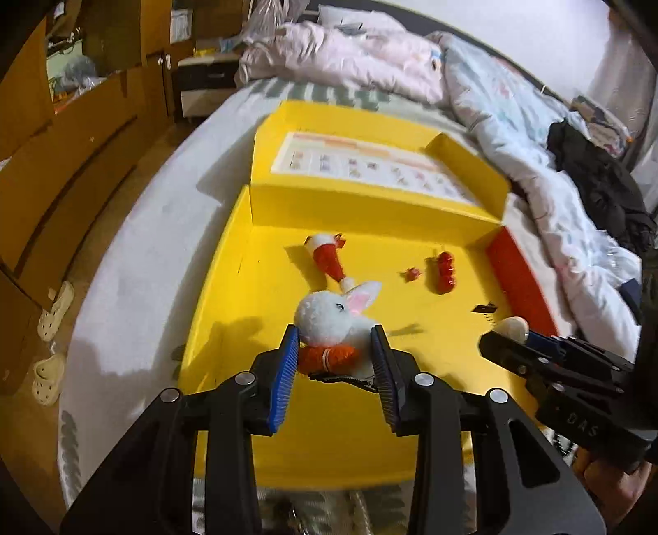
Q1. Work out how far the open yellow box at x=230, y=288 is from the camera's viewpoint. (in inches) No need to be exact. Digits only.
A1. 8

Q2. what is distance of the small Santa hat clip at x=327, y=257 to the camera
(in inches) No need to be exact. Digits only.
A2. 9

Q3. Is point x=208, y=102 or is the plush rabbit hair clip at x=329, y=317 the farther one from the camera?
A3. point x=208, y=102

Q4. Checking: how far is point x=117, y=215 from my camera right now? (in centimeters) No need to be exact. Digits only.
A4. 74

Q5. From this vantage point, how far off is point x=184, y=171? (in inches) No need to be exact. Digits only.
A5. 13

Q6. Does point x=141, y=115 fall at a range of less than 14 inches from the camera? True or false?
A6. False.

